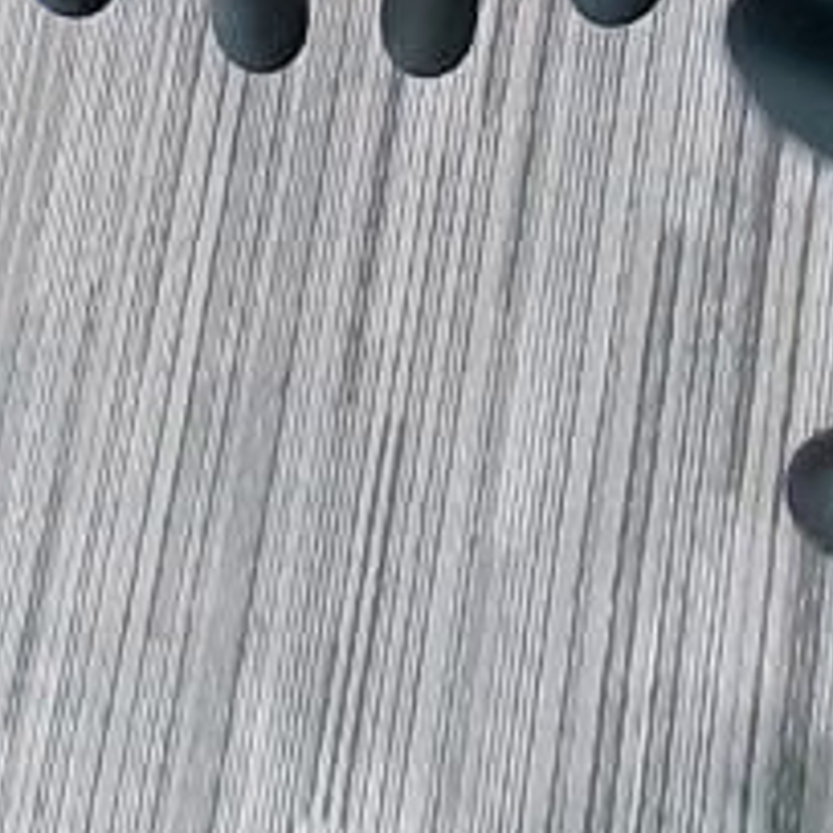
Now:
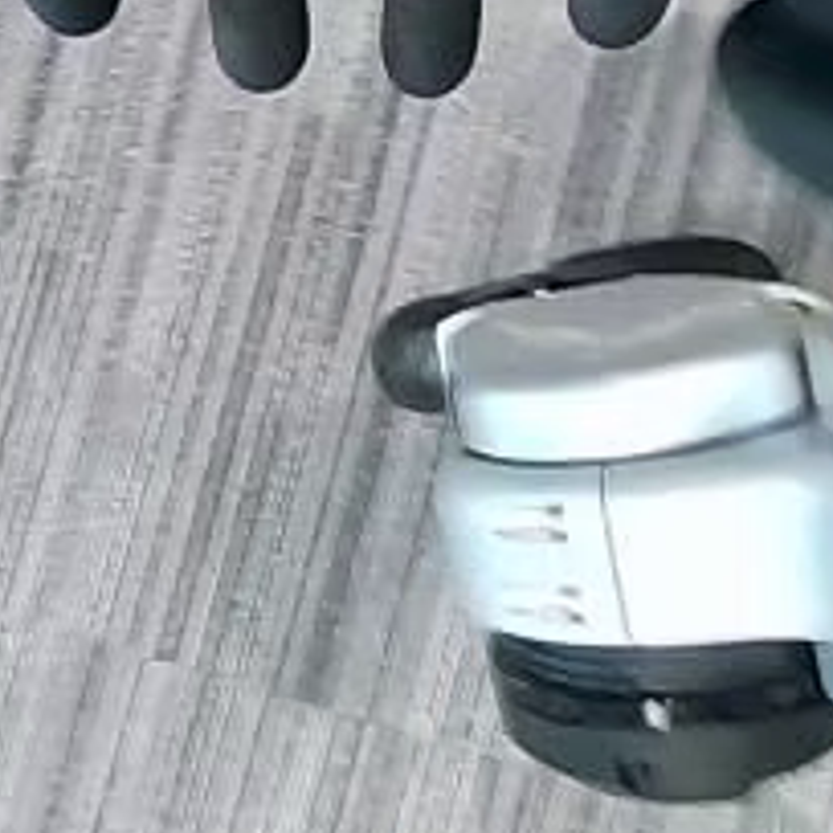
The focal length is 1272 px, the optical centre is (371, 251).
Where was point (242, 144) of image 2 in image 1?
[591, 277]
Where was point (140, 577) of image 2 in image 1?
[545, 790]
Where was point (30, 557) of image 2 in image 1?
[417, 772]
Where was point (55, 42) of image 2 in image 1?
[376, 200]
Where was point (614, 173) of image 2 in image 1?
out of view
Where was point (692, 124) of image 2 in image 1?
out of view
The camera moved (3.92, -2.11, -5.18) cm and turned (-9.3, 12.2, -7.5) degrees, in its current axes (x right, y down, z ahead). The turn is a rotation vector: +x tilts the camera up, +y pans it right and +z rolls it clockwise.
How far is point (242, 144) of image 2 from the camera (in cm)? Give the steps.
Same point in image 1: (591, 277)
Lens distortion: small
Without the rotation = (591, 277) rotated by (9.3, -12.2, 7.5) degrees = (327, 81)
Parallax in x = 327 - 242 = 85 px
Pixels from centre = 327 - 371 = -44 px
Depth = (focal length * move right - pixels from centre * move ahead) / parallax = (1272 * 3.92 - (-44) * (-5.18)) / 85 = (4986.24 - 227.92) / 85 = 4758.32 / 85 = 56.0 cm
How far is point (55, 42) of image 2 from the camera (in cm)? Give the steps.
Same point in image 1: (376, 200)
Lens distortion: small
Without the rotation = (376, 200) rotated by (9.3, -12.2, 7.5) degrees = (120, -31)
Parallax in y = -31 - 42 = -73 px
Pixels from centre = -31 - 251 = -282 px
Depth = (focal length * move down - pixels from centre * move ahead) / parallax = (1272 * (-2.11) - (-282) * (-5.18)) / (-73) = (-2683.92 - 1460.76) / (-73) = -4144.68 / (-73) = 56.8 cm
